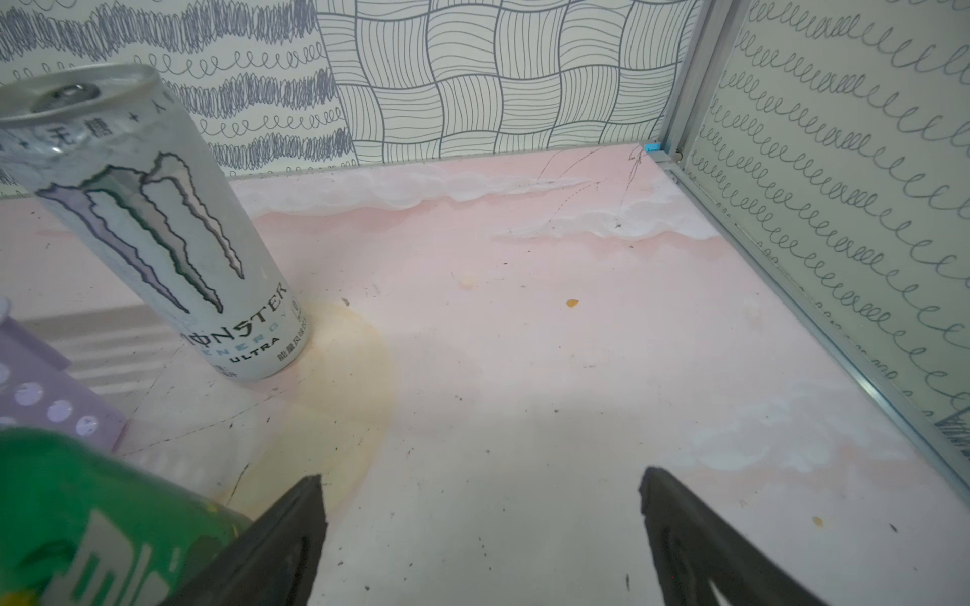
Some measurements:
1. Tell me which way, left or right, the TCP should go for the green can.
left
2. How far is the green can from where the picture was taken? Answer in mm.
approx. 82 mm
